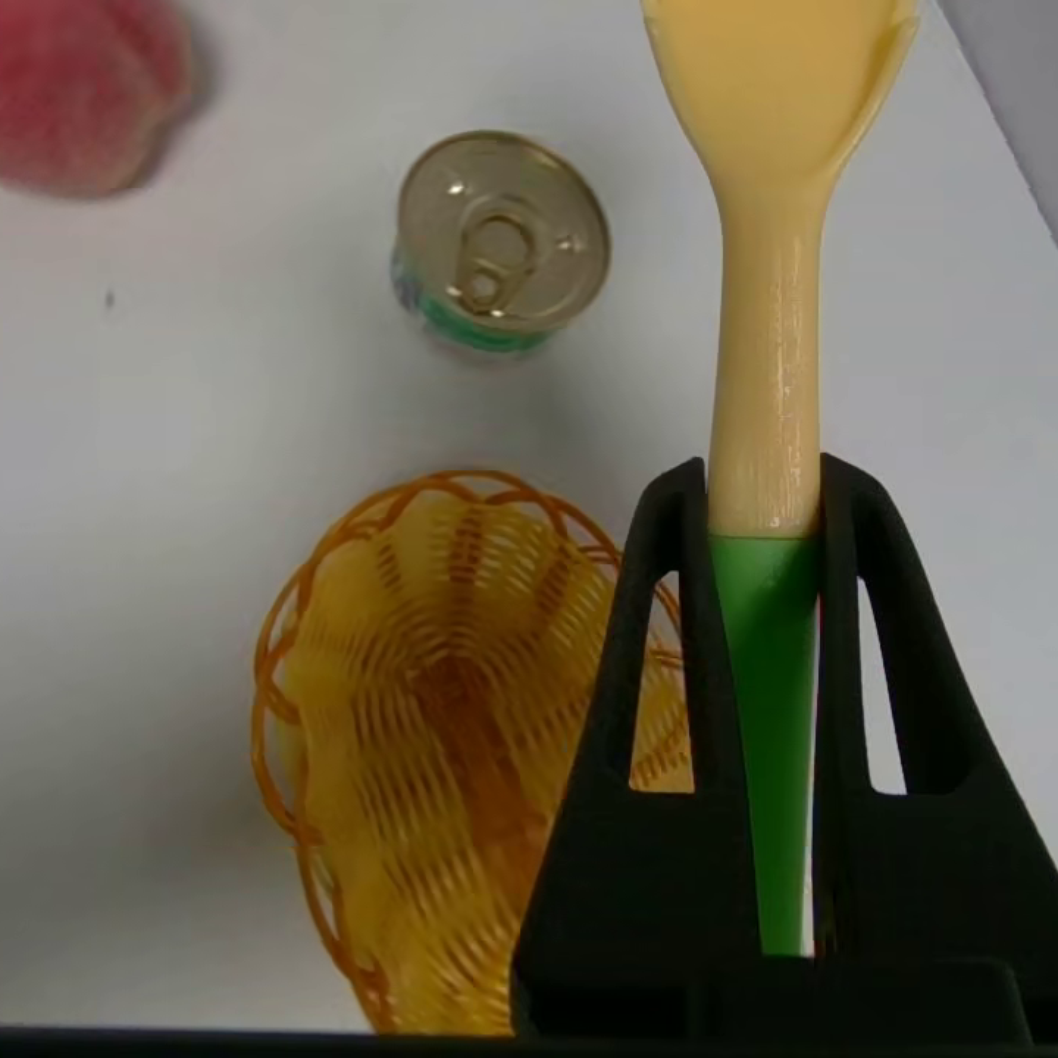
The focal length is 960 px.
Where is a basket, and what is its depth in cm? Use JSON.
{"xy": [428, 735], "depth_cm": 27.1}
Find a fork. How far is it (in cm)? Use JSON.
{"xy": [766, 426], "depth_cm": 11.5}
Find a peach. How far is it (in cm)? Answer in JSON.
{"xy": [21, 88], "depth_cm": 22.6}
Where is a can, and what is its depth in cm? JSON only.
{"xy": [500, 243], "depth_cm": 29.8}
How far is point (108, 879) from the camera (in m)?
0.247
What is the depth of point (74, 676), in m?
0.253
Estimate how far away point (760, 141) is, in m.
0.112
